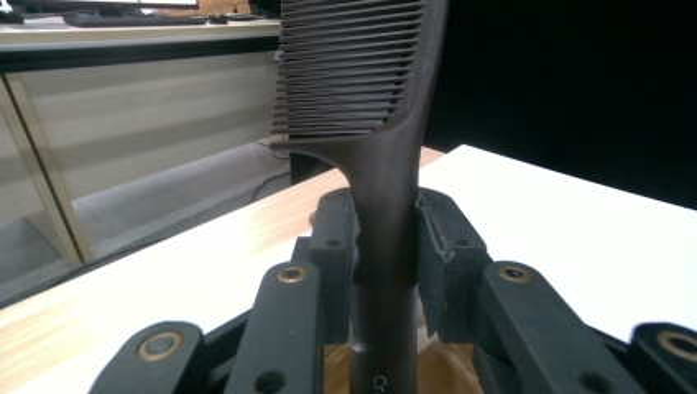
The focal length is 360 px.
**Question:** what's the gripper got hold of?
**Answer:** the handle of a dark comb

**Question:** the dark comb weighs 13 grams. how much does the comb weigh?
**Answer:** 13 grams

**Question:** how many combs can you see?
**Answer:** there's just one comb.

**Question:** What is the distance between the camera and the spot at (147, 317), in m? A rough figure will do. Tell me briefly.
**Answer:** Its depth is about 0.24m.

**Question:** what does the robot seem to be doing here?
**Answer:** it seems to be picking up or holding an item above a table.

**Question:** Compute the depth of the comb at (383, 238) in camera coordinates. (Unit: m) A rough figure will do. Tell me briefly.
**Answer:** The depth is 0.09m.

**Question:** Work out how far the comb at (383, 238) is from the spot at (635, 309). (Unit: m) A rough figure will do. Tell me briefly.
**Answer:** Estimated: 0.25m.

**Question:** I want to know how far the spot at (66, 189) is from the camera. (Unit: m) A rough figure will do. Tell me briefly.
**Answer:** Looks like 1.11m.

